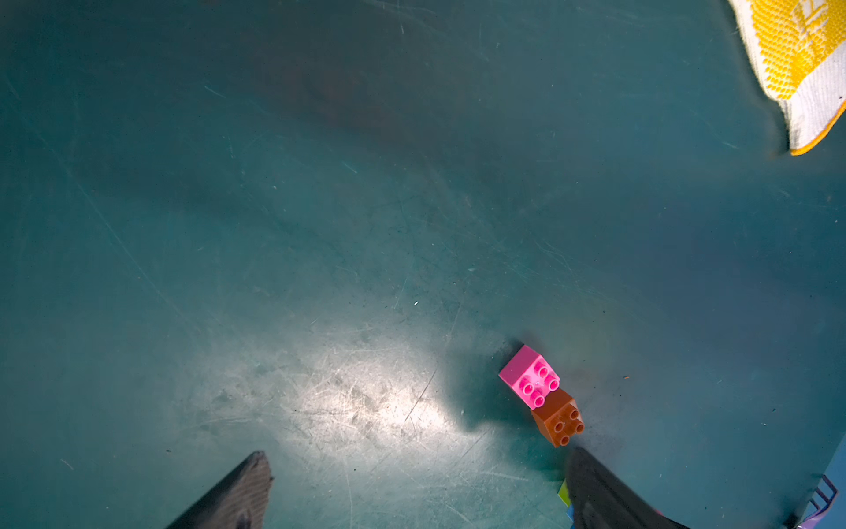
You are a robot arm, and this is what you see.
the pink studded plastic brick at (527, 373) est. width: 3.7 centimetres
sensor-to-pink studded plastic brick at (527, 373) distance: 21.7 centimetres
